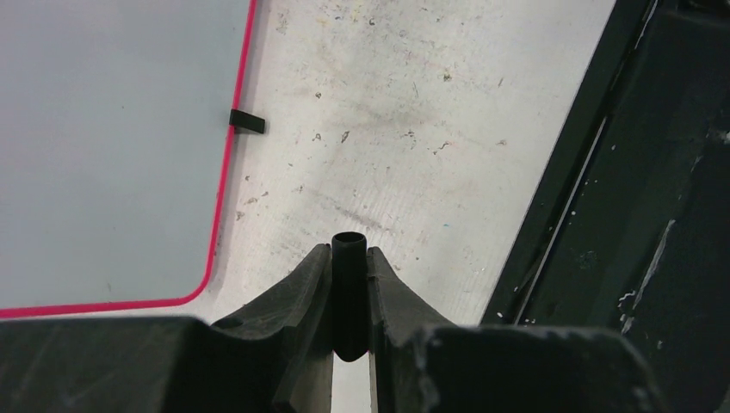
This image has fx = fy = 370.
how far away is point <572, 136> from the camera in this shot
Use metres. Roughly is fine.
Approximately 0.28 metres

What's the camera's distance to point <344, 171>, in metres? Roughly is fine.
Approximately 0.31 metres

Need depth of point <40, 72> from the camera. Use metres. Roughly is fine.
Approximately 0.21 metres

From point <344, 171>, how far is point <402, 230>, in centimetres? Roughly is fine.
Approximately 7 centimetres

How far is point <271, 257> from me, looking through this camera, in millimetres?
Approximately 313 millimetres

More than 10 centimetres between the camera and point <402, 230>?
Yes

